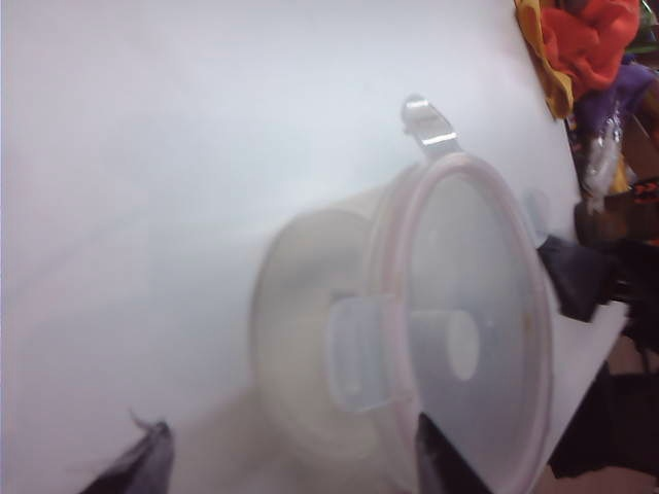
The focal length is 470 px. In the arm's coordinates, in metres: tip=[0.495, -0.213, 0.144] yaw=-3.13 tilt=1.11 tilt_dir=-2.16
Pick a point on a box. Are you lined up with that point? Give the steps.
Box: pixel (300, 329)
Spot straight below the gripper: (92, 419)
Offset right in the picture ≈ 0.093 m
Offset up in the picture ≈ 0.041 m
Picture right, in the arm's axes = (cos(yaw), sin(yaw)) = (cos(-3.13), sin(-3.13)) = (-1.000, -0.012)
Picture up, in the arm's axes = (-sin(yaw), cos(yaw)) = (0.012, -1.000)
Move = offset right * picture right + offset up * picture up = 0.093 * (-1.000, -0.012) + 0.041 * (0.012, -1.000) = (-0.093, -0.042) m
New position = tip + move = (0.495, -0.213) + (-0.093, -0.042) = (0.402, -0.255) m
Distance to move = sqrt((-0.093)^2 + (-0.042)^2) = 0.102 m
Lined up (within 0.02 m)? 0.102 >= 0.02, so no
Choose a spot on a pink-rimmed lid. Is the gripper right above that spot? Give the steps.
Pink-rimmed lid: pixel (463, 320)
Spot straight below the gripper: (92, 419)
Offset right in the picture ≈ 0.135 m
Offset up in the picture ≈ 0.044 m
Picture right, in the arm's axes = (cos(yaw), sin(yaw)) = (cos(-3.13), sin(-3.13)) = (-1.000, -0.012)
Picture up, in the arm's axes = (-sin(yaw), cos(yaw)) = (0.012, -1.000)
Move = offset right * picture right + offset up * picture up = 0.135 * (-1.000, -0.012) + 0.044 * (0.012, -1.000) = (-0.134, -0.046) m
New position = tip + move = (0.495, -0.213) + (-0.134, -0.046) = (0.361, -0.259) m
Distance to move = sqrt((-0.134)^2 + (-0.046)^2) = 0.142 m
Lined up (within 0.02 m)? 0.142 >= 0.02, so no
